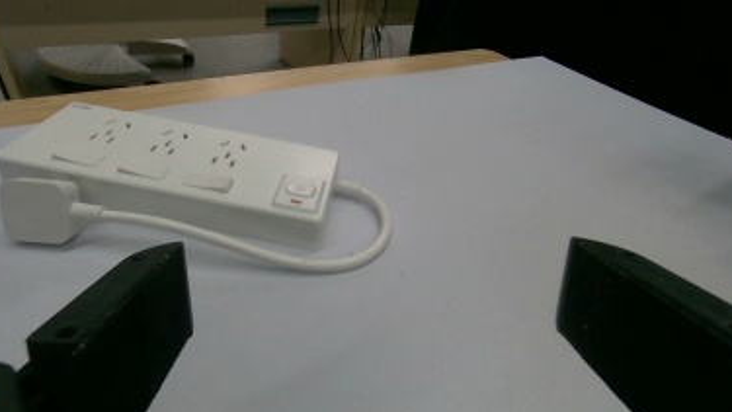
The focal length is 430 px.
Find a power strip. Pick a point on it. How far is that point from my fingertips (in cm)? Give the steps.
Where the fingertips would meet: pixel (366, 262), depth ≈ 11.4 cm
Power strip: pixel (233, 182), depth ≈ 27.5 cm
Forward = object depth - fingertip depth = 27.5 - 11.4 = 16.1 cm
Right of the fingertips ≈ -7.3 cm
Down from the fingertips ≈ -4.1 cm
Total distance = √(forward² + right² + down²) = √(16.1² + (-7.3)² + (-4.1)²) = 18.1 cm
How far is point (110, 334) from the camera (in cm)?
6.8
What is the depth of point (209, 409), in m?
0.190
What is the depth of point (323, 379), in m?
0.208
